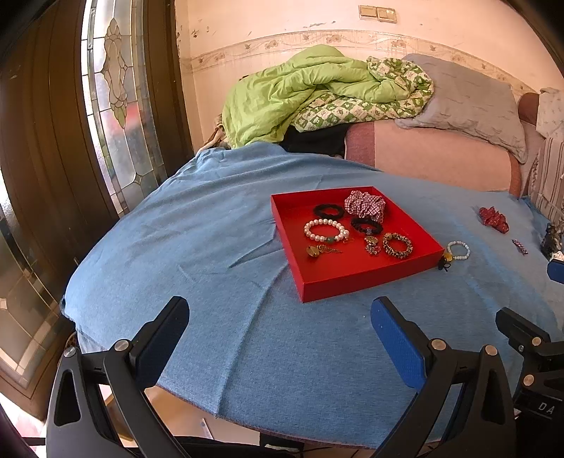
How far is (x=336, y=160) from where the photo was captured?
66.1 centimetres

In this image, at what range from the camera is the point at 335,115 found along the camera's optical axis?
0.65 metres

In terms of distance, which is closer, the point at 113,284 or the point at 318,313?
the point at 318,313

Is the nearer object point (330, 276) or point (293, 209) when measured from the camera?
point (330, 276)

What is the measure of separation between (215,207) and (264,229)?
14.2 centimetres

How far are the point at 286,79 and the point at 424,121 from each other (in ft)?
1.69

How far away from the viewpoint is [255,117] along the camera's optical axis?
69.4 cm

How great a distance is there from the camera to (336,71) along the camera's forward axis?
0.59 meters

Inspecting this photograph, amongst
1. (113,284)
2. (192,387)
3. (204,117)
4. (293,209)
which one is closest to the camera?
(192,387)

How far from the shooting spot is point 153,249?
346 mm

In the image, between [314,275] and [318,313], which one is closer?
[318,313]

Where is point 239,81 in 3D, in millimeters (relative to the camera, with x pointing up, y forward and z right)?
(676, 762, -181)

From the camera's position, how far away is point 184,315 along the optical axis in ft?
0.32

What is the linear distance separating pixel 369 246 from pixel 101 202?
3.100ft

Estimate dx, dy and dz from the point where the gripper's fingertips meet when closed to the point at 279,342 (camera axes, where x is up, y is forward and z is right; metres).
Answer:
(-0.081, 0.084, -0.001)

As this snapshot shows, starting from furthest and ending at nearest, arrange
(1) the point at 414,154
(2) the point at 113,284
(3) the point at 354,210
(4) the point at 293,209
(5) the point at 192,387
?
(1) the point at 414,154 > (4) the point at 293,209 > (3) the point at 354,210 > (2) the point at 113,284 > (5) the point at 192,387

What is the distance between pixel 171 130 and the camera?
0.96 m

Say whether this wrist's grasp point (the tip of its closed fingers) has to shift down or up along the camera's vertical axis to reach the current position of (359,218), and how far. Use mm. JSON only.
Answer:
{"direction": "up", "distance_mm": 67}

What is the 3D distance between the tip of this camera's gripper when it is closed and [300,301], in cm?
13.7

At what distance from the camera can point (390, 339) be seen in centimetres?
8.2

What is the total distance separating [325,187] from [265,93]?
467 millimetres

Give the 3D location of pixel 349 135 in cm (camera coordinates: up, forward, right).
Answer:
(36.4, 69.9, 24.9)

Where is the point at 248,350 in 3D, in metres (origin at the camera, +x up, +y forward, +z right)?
(-0.123, 0.209, -0.034)

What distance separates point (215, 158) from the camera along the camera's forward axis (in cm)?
71.5

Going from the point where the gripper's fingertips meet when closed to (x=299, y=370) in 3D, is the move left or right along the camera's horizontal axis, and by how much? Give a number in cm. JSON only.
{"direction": "right", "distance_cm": 2.0}

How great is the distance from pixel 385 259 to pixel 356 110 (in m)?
0.57

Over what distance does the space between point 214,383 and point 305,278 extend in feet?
0.58
